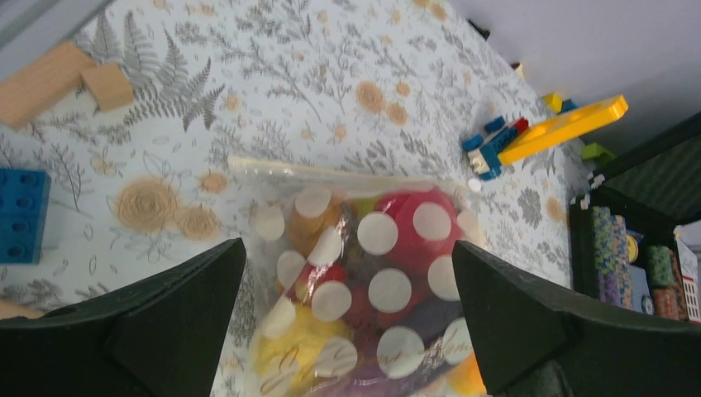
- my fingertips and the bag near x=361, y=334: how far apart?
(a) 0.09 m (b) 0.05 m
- a
